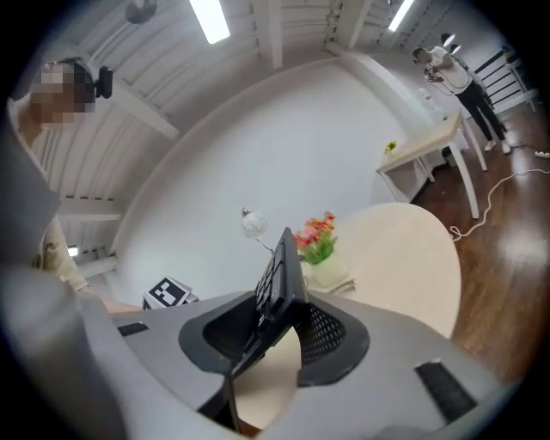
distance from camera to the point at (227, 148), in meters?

Estimated at 1.40m.

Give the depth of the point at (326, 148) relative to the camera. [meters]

I'd estimate 1.39m.

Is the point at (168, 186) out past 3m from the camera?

Nope.

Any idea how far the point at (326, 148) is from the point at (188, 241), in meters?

I get 2.07m.

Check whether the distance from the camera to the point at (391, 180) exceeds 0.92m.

Yep.

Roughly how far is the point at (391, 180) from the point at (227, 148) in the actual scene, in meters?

2.15m

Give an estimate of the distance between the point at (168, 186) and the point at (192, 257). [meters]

Roughly 1.03m in a straight line.

